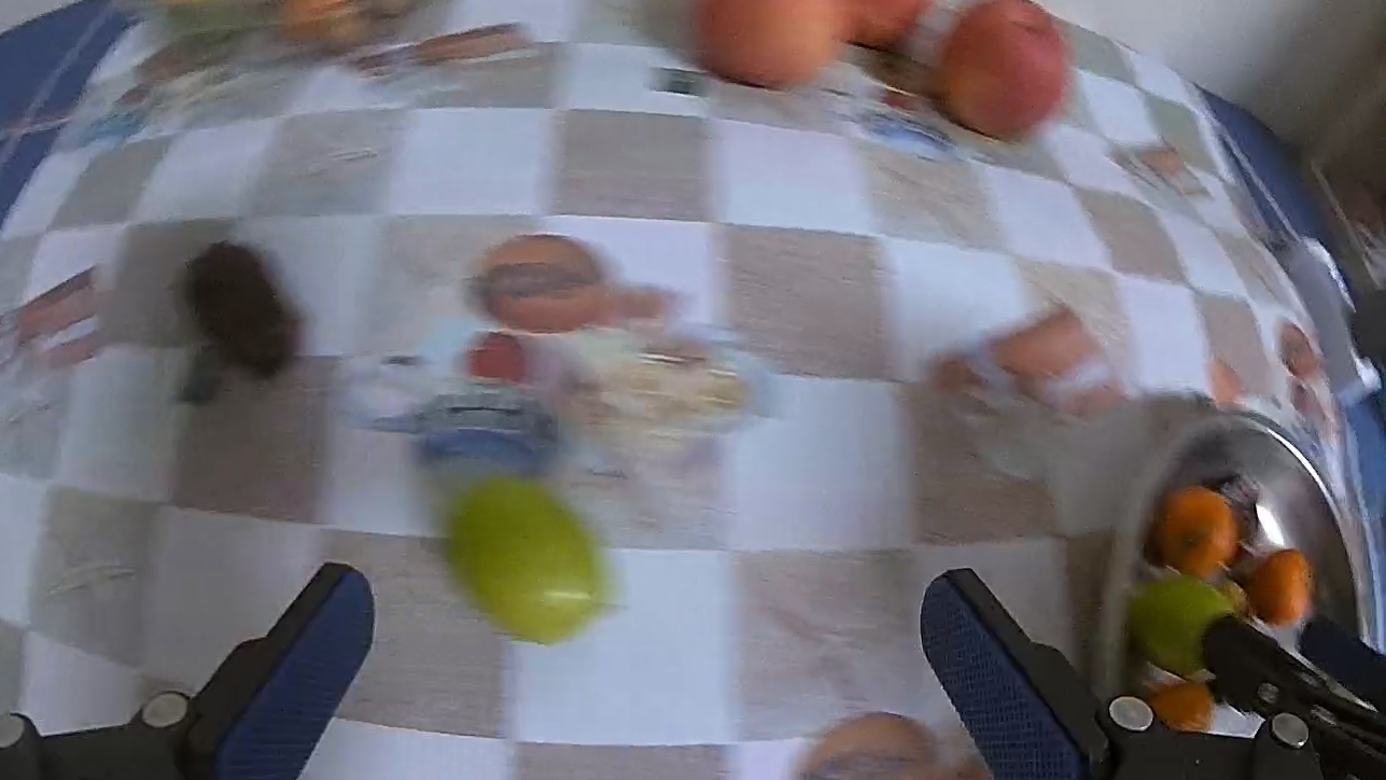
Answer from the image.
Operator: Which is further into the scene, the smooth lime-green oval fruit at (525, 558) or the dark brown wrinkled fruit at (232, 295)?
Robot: the dark brown wrinkled fruit
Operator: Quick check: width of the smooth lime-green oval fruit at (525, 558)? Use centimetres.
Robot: 4.9 cm
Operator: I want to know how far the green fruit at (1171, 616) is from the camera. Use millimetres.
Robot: 176 mm
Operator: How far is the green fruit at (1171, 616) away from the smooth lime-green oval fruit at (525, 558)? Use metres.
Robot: 0.233 m
